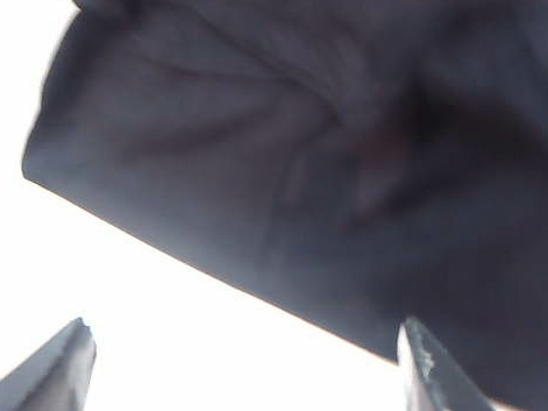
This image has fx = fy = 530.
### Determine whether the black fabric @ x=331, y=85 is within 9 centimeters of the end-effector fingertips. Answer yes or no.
No.

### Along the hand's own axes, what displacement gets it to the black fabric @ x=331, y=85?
2.3 centimeters to the right / 4.2 centimeters down / 18.6 centimeters forward.

